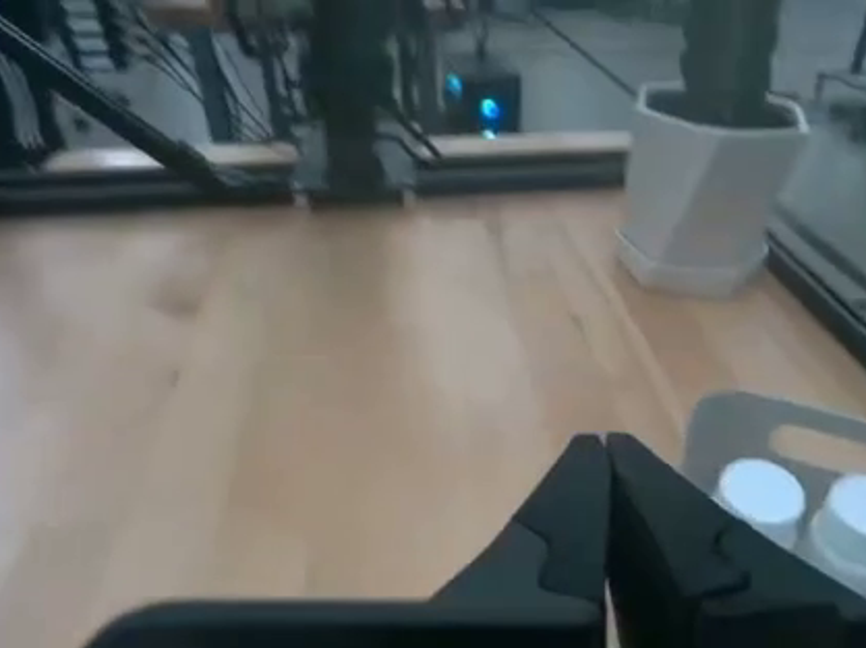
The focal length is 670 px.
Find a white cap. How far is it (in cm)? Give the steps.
Location: (759, 493)
Edge pixels: (726, 469), (800, 519)
Span in the image = √((800 − 726)² + (519 − 469)²) = 89 px
Physical span ≈ 3.6 cm
Distance from the camera = focal length × physical span ÷ span in the image = 670 × 3.6 ÷ 89 = 27.1 cm
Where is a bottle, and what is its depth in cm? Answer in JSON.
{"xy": [864, 520], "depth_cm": 28.5}
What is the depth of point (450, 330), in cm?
51.0
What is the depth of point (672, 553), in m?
0.069
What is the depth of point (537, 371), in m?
0.472
